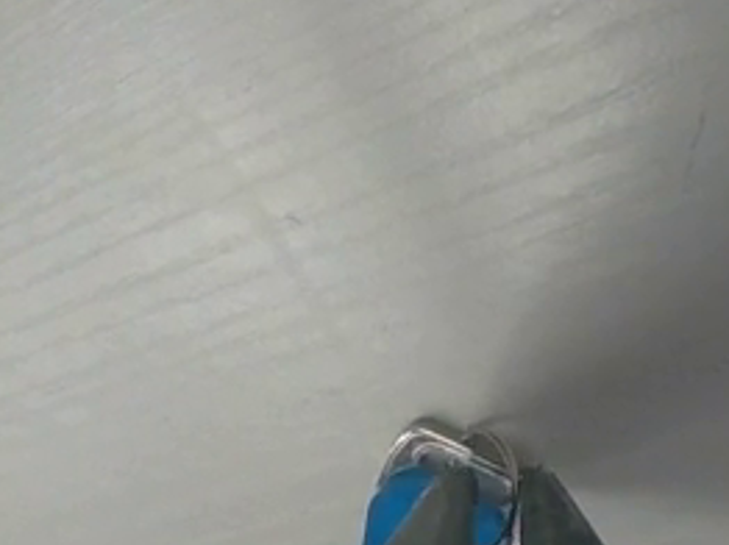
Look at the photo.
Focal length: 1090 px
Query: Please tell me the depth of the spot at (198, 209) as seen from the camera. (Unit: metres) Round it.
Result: Around 0.16 metres
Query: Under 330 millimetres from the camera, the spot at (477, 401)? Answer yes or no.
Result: Yes
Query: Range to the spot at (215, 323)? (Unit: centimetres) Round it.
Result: Around 17 centimetres
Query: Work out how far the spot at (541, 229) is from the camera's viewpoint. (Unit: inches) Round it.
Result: Around 5 inches
